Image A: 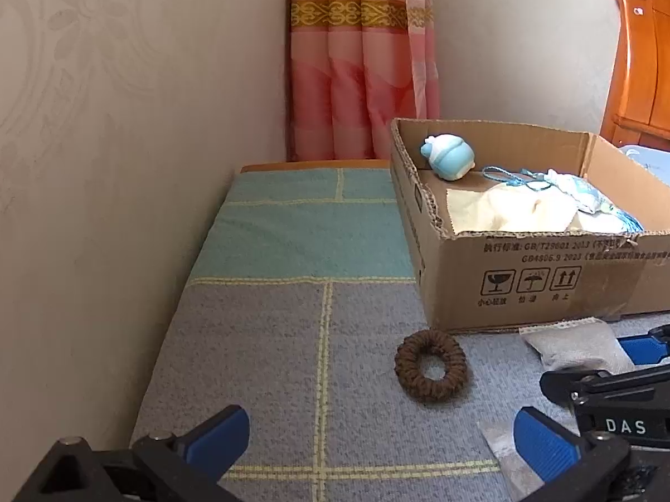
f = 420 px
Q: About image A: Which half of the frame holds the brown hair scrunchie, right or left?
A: right
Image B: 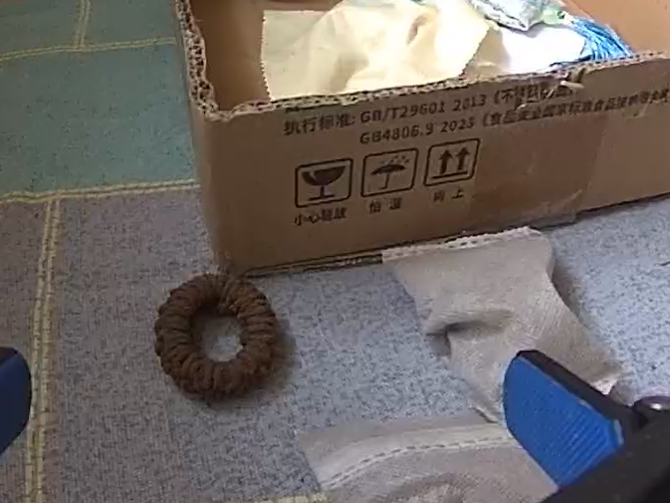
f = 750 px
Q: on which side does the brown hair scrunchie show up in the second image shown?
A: left
